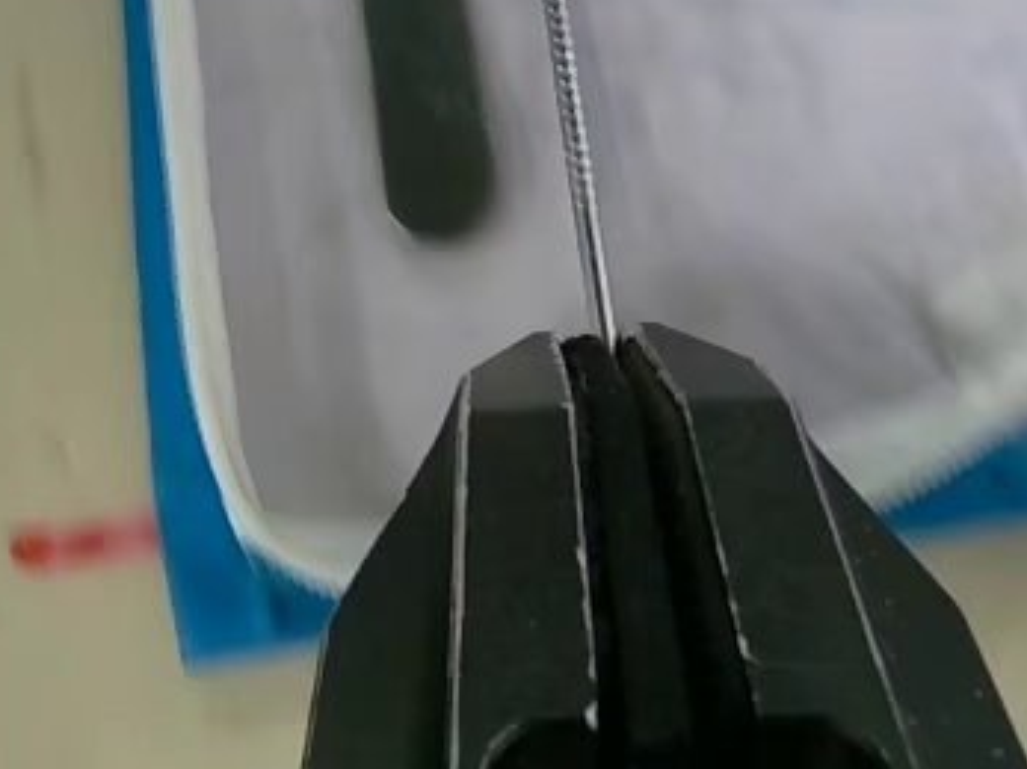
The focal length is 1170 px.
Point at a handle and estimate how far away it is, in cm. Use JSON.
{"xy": [427, 84], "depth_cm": 12.5}
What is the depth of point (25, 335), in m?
0.13
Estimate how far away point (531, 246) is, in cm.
12.1
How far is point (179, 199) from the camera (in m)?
0.13
